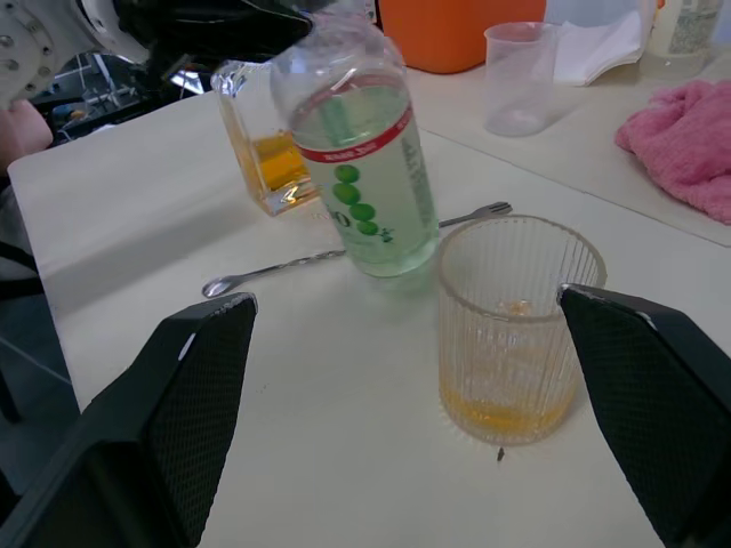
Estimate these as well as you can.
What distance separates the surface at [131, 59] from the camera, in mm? Estimated at 230 mm.
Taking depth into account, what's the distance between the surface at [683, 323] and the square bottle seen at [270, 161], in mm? About 345 mm apart.
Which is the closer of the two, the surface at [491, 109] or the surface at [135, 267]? Should be the surface at [135, 267].
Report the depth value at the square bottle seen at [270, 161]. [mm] Depth: 376 mm.
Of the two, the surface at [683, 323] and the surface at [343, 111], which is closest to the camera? Looks like the surface at [683, 323].
